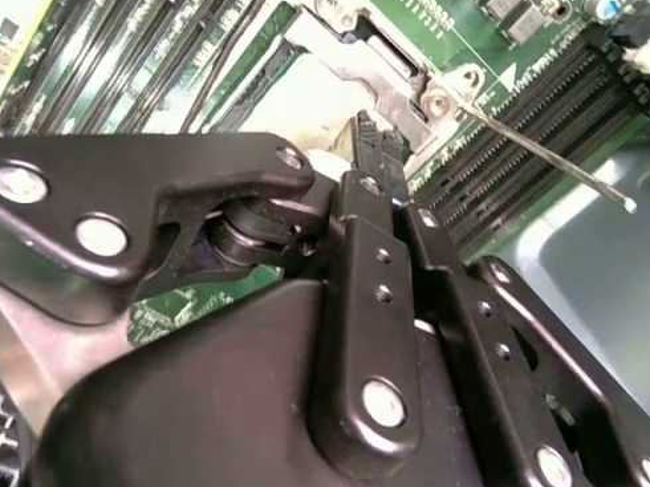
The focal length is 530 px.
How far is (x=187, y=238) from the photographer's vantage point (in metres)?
0.102

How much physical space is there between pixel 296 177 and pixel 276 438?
0.209 feet

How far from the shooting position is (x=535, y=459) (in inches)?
2.80

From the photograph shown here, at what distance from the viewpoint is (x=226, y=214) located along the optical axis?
0.373 feet

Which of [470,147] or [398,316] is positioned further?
[470,147]

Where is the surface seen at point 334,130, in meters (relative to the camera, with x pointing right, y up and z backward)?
(0.003, 0.036, -0.170)

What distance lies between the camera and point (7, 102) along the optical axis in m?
0.160

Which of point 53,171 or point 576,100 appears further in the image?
point 576,100

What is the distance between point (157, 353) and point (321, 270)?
46mm

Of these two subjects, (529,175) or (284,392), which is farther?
(529,175)

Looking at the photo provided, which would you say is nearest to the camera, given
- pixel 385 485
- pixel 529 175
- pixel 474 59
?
pixel 385 485

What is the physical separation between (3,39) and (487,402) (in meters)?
0.163

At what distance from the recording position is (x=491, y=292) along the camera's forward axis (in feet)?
0.360

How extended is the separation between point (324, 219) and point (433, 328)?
3.6 centimetres

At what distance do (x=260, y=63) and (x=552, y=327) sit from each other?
11.1 cm

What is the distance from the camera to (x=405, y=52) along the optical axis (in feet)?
0.523

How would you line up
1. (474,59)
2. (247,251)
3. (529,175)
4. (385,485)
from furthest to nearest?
(529,175)
(474,59)
(247,251)
(385,485)

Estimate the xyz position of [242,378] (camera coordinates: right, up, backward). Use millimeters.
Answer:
(-11, -18, -69)

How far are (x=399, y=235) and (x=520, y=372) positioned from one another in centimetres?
4.8

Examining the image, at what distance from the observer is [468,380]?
0.285 feet

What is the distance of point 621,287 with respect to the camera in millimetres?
168

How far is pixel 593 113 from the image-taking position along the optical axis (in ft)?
0.595

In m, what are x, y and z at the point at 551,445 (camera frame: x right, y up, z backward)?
(0.033, -0.030, -0.076)
